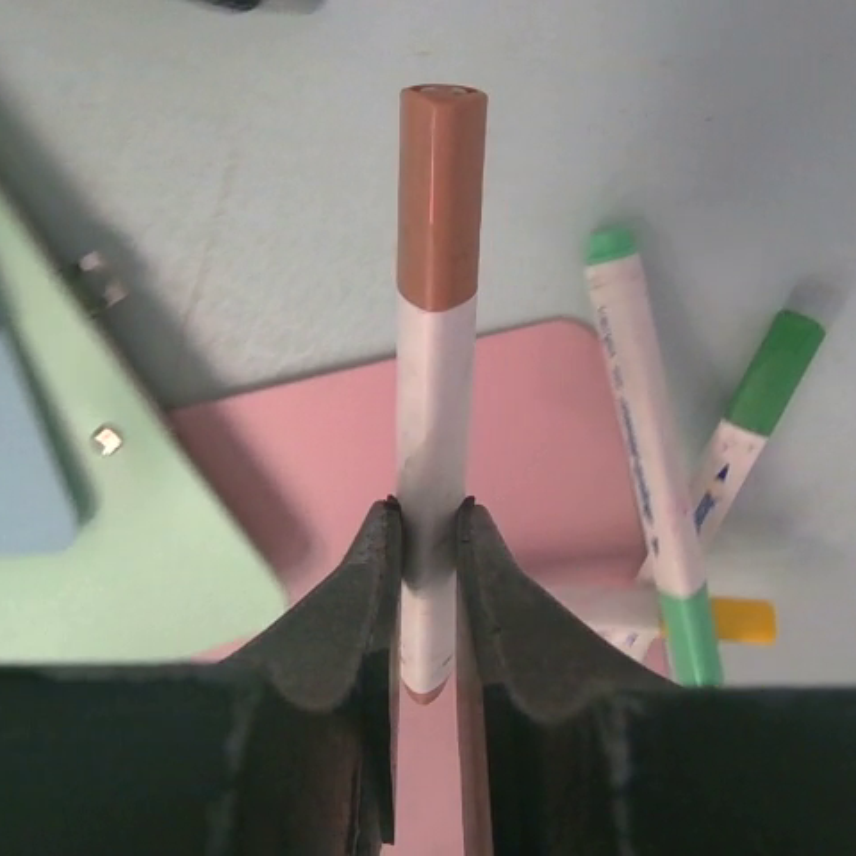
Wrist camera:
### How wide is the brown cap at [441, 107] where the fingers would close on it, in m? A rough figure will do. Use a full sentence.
The span of the brown cap at [441, 107] from edge to edge is 0.01 m.

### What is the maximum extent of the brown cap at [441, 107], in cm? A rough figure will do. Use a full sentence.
The longest visible dimension of the brown cap at [441, 107] is 3 cm.

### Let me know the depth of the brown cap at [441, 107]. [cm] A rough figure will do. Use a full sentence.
Looking through the camera, the brown cap at [441, 107] is about 10 cm away.

